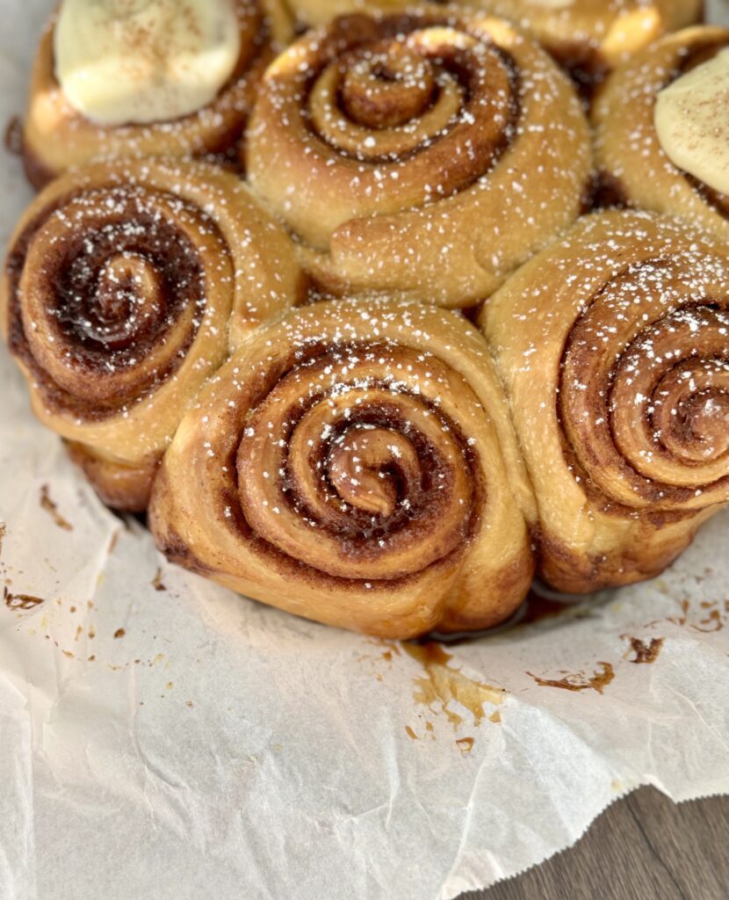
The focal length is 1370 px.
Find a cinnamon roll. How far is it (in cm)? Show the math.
Position in the image: (354, 474)
Endpoints: (174, 439), (527, 506)
Size in the image = sqrt((527 - 174)**2 + (506 - 439)**2) = 359 px
Physical size ~ 8.8 cm
Depth = focal length * physical size / size in the image = 1370 * 8.8 / 359 = 33.6 cm
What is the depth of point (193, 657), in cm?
34.3
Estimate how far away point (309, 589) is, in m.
0.334
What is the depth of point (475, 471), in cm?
33.5
